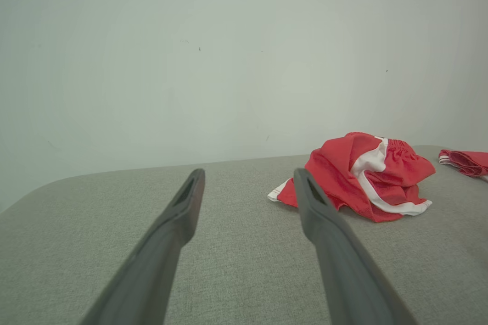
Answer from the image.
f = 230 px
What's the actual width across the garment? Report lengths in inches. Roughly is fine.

Around 6 in, I'd say.

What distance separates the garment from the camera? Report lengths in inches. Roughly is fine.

12 in from the camera.

